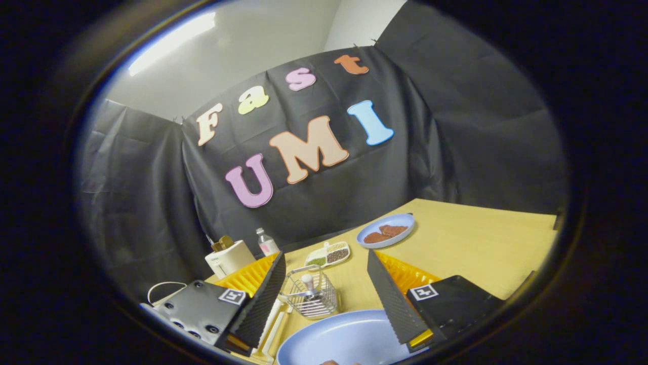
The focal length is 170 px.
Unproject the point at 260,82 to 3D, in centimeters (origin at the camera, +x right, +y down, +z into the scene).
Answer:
(-48.4, -85.8, 86.0)

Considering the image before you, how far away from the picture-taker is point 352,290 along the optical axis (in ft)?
0.963

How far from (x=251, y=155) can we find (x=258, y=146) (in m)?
0.070

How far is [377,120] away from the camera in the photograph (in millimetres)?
828

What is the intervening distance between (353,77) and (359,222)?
104.2cm

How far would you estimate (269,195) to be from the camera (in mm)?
908

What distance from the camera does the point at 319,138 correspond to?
0.869 metres

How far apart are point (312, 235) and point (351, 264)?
526 mm

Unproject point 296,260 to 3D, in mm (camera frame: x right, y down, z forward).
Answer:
(-135, 338, 615)

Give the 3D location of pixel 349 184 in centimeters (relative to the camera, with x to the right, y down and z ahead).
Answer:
(10.8, -3.0, 87.9)

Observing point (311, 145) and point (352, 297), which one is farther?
point (311, 145)

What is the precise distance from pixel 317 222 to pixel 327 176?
0.297m

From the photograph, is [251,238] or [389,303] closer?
[389,303]

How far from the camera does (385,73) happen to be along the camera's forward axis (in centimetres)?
77.5

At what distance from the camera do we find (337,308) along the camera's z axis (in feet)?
0.792

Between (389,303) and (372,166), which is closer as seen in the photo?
(389,303)

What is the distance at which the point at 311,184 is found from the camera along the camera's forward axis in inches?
35.18

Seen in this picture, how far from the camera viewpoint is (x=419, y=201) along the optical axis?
699mm

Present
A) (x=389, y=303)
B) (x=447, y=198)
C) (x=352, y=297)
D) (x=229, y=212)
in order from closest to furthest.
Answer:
(x=389, y=303)
(x=352, y=297)
(x=447, y=198)
(x=229, y=212)

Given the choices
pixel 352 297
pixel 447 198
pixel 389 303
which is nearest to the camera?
pixel 389 303

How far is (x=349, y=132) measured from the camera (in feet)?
2.821

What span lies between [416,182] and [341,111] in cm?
61.9

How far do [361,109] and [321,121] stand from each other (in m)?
0.245
